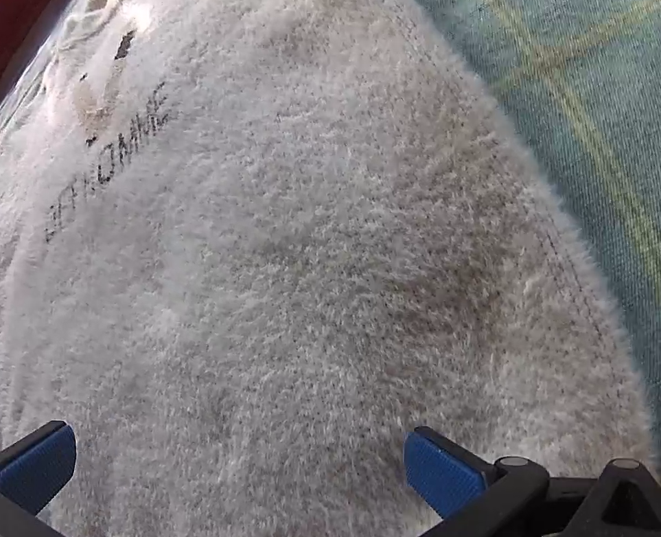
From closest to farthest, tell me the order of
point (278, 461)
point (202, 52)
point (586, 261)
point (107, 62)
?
point (586, 261) < point (278, 461) < point (202, 52) < point (107, 62)

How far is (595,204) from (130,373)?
0.221m

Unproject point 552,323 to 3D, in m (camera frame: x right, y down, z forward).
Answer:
(0.064, 0.014, 0.137)

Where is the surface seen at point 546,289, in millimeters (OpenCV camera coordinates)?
(63, 5, 139)

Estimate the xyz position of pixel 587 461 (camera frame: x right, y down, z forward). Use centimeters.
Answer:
(7.5, 5.1, 12.4)

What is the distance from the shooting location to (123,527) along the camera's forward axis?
0.218 m

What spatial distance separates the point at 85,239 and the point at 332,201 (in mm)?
189

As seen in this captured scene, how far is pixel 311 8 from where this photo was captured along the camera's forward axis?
0.225 m

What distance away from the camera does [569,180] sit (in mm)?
154

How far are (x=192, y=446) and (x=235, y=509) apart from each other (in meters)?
0.035

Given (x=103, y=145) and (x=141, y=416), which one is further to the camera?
(x=103, y=145)

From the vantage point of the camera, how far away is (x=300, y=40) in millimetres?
225

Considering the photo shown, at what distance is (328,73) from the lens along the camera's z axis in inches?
8.21

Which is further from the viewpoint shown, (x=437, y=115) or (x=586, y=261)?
(x=437, y=115)

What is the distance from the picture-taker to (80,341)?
0.274m

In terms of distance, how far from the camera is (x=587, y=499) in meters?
0.072

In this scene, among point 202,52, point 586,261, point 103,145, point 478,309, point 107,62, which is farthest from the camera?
point 107,62

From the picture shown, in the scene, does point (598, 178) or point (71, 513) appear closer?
point (598, 178)

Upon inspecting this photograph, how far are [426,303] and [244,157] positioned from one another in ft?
0.364

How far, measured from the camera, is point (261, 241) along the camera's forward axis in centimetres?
20.9

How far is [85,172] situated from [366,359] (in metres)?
0.254

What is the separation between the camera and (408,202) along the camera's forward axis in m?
0.173

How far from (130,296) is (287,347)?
0.375 ft
